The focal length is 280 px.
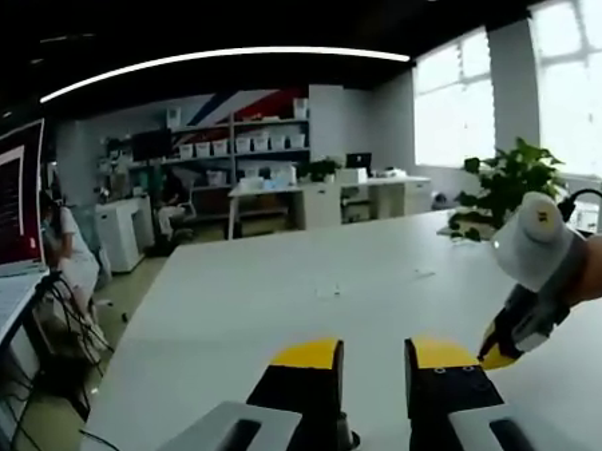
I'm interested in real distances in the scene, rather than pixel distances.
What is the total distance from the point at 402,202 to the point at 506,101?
1768 millimetres

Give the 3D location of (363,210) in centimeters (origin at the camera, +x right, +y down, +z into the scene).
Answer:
(105.0, -24.9, 471.2)

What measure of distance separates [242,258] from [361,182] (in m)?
2.557

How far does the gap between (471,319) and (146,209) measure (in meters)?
4.246

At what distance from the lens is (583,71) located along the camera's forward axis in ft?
4.081

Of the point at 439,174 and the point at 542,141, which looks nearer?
the point at 542,141

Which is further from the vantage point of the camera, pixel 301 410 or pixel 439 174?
pixel 439 174

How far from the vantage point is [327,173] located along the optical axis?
356.7cm

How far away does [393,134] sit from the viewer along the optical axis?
507.9 cm

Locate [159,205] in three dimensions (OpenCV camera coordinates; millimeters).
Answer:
(-2336, -293, 4219)

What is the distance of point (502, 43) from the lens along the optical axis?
6.936ft

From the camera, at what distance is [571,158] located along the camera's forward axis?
1629 mm

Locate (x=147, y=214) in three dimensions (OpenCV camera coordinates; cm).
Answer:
(-229.7, -13.0, 375.7)

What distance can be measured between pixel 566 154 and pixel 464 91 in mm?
1827

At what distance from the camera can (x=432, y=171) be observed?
157.45 inches

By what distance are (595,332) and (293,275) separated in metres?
0.712

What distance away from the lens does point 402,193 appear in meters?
3.212

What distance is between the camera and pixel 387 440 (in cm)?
23.7

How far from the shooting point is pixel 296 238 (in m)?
1.106

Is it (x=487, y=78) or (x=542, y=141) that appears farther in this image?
(x=487, y=78)

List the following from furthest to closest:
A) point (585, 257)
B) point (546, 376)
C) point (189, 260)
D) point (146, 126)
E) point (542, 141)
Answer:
point (146, 126) → point (542, 141) → point (189, 260) → point (546, 376) → point (585, 257)

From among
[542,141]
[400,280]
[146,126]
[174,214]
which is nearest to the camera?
[400,280]

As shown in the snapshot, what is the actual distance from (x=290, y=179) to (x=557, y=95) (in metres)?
3.202
